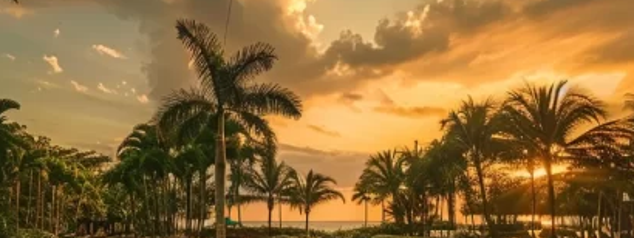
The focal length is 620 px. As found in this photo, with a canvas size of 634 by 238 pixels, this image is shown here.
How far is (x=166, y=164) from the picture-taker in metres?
38.7

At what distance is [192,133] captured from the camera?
2759 centimetres

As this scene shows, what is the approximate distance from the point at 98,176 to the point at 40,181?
1490 centimetres

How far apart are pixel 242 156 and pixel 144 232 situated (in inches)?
609

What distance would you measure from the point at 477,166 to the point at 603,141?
896 cm

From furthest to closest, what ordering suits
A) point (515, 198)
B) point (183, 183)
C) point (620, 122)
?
point (515, 198), point (183, 183), point (620, 122)

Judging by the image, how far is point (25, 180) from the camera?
157ft

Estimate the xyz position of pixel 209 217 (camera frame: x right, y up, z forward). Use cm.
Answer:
(-1182, -1110, 6860)

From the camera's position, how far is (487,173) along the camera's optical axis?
166 ft

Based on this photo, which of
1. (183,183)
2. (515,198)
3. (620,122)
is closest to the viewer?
(620,122)

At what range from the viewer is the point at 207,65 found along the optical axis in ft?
88.3

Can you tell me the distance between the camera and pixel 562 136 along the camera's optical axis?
103 feet

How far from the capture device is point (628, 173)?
3022 centimetres

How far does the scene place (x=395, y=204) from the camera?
192 feet

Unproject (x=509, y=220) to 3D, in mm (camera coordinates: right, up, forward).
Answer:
(18326, -9739, 57442)

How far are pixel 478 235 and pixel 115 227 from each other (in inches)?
1565

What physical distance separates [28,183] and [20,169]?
7943 mm

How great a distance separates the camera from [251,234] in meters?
30.8

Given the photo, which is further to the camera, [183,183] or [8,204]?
[183,183]

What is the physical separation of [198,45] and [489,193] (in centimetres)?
3465

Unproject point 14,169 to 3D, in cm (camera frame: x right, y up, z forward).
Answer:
(-1911, -335, 4008)
